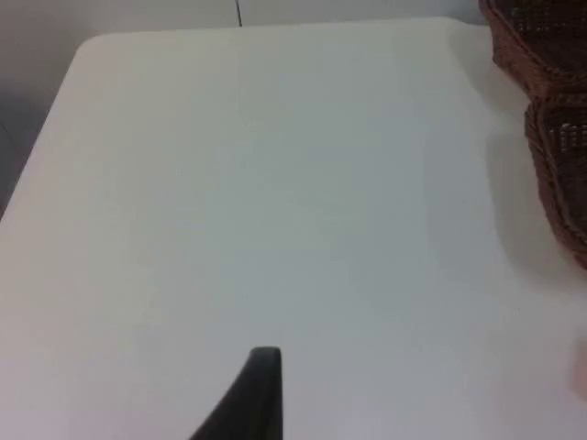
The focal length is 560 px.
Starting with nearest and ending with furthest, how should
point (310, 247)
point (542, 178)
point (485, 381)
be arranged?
point (485, 381)
point (542, 178)
point (310, 247)

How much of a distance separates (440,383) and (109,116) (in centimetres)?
46.1

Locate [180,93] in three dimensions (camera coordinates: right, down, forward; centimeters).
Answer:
(-13.8, -16.3, 66.7)

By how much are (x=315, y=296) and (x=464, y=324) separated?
122 mm

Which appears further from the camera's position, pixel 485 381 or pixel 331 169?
pixel 331 169

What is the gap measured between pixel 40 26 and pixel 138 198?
353mm

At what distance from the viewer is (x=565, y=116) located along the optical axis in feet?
1.725

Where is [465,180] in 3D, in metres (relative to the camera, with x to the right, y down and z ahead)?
(0.164, -0.050, 0.551)

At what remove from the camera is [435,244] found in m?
0.502

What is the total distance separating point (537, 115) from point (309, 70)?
28.1 cm

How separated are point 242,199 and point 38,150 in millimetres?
239

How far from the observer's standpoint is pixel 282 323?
0.458 m

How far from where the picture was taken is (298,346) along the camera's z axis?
0.443 metres

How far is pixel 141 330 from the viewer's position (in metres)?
0.460

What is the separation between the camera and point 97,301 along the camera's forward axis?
0.481 m

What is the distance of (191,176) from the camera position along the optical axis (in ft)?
1.885

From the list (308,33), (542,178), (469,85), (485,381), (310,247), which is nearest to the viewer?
(485,381)

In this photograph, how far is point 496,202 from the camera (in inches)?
20.89

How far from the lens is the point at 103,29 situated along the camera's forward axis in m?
0.754

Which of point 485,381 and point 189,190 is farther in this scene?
point 189,190

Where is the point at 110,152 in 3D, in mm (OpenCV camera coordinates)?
(-199, -84, 605)

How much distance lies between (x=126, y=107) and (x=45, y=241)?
201mm

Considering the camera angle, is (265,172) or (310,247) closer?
(310,247)
